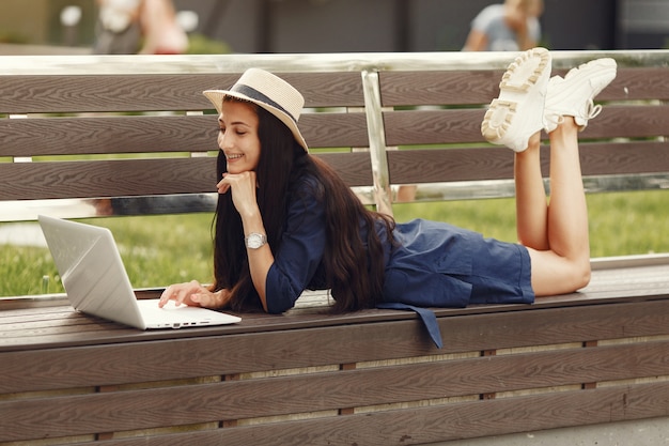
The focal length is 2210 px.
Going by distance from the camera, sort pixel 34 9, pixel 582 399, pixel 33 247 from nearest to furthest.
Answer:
pixel 582 399 → pixel 33 247 → pixel 34 9

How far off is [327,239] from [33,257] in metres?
3.89

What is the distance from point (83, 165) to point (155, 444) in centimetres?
184

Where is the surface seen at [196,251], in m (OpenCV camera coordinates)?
(-0.71, 0.15, 11.37)

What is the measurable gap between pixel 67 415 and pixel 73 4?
18.2 m

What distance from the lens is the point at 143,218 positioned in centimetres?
1306

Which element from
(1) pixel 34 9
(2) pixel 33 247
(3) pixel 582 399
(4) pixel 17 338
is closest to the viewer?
(4) pixel 17 338

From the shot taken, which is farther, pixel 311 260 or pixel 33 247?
pixel 33 247

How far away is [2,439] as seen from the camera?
5857 millimetres

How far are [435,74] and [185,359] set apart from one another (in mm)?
3002

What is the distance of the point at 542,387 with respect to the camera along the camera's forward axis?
7.09m

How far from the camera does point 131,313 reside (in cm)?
620

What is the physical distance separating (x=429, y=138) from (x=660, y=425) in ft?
6.11

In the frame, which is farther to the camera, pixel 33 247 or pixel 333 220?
pixel 33 247

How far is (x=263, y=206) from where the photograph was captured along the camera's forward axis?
683 cm

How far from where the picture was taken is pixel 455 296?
6.98 m

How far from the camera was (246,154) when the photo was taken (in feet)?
22.2

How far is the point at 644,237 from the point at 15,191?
19.0 feet

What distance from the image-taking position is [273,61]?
8.45 meters

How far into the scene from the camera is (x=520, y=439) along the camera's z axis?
7078 mm

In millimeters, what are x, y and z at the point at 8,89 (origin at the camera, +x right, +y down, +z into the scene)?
(-1136, -465, 7681)

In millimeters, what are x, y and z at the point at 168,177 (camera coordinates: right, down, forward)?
(-598, -165, 7938)
